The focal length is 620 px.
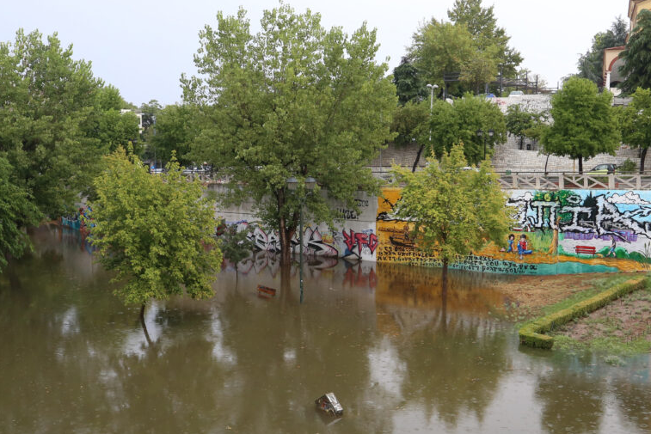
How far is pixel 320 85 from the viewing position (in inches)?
1265

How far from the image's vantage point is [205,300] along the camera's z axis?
27.2 meters

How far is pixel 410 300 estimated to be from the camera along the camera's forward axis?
2687cm

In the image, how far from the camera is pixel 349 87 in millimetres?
31653

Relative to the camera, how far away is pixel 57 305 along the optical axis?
88.8 ft

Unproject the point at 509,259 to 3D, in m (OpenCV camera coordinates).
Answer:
(9.54, 2.23, 31.41)

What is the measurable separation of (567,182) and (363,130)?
1076 cm

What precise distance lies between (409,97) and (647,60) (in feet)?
73.1

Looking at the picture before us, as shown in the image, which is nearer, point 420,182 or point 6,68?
point 420,182

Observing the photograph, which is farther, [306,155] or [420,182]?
[306,155]

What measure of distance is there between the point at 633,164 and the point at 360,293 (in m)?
25.4

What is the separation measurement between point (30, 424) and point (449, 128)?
35.2 metres

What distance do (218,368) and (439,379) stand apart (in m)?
6.55

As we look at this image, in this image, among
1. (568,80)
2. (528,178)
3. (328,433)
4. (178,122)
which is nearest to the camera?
(328,433)

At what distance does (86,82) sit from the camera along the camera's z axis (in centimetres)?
3507

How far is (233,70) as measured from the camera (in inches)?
1252

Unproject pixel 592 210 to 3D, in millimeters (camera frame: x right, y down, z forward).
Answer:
(12937, -292, 29031)

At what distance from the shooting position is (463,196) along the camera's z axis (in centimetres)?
2527

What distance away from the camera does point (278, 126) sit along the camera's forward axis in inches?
1230

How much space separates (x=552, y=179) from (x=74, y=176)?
25602 millimetres

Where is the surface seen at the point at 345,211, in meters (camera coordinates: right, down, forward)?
(1.22, -0.31, 37.35)

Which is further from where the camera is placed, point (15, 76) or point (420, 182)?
point (15, 76)

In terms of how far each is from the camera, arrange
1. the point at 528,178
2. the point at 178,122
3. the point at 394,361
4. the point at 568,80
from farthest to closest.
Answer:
the point at 178,122, the point at 568,80, the point at 528,178, the point at 394,361
